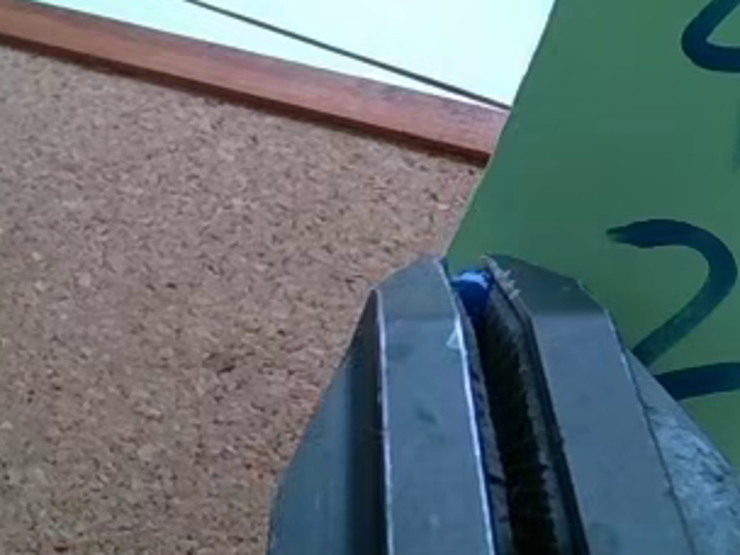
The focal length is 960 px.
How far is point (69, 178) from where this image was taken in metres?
0.21

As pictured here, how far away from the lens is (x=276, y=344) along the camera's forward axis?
0.18 meters

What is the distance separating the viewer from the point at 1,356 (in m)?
0.18

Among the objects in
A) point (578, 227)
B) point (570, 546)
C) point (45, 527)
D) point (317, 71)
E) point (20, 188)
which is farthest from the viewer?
point (317, 71)

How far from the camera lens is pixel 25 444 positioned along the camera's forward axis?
16.3 cm

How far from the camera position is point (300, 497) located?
6.8 centimetres

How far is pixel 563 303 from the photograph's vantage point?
3.58 inches

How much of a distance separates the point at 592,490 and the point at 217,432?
111mm

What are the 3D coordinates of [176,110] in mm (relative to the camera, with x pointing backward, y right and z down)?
(-231, -47, -41)

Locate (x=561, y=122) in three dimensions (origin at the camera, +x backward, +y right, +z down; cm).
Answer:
(-11.1, 2.2, -1.8)

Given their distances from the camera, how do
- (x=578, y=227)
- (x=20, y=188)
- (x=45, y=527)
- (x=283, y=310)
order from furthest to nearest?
(x=20, y=188) → (x=283, y=310) → (x=45, y=527) → (x=578, y=227)

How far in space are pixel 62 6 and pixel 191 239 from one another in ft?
0.33

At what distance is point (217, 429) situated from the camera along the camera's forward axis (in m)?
0.17

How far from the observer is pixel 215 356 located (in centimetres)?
17.8

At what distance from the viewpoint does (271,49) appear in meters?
0.25

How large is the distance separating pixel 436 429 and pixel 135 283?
132 millimetres

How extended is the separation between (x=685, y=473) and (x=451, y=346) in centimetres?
2.1

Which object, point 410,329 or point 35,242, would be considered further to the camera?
point 35,242

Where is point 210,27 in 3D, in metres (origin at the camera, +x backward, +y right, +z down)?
(-0.254, -0.043, -0.067)

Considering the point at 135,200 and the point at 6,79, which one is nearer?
the point at 135,200

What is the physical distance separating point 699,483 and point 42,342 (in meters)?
0.14

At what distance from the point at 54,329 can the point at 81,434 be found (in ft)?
0.09

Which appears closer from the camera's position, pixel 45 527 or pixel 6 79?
pixel 45 527
